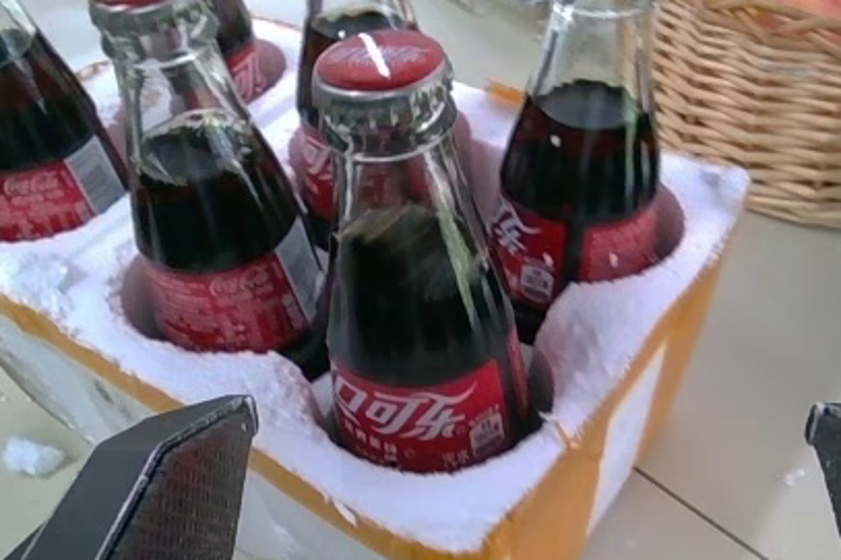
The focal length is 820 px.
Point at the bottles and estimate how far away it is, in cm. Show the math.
Pixel: (397, 282)
Edge pixels: (400, 31), (436, 470)
Apparent size = √((436 - 400)² + (470 - 31)²) = 440 px
Physical size ≈ 9.8 cm
Distance from the camera = focal length · physical size / apparent size = 820 · 9.8 / 440 = 18.3 cm
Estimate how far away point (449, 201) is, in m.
0.171
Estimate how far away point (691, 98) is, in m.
0.385
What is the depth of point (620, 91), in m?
0.213
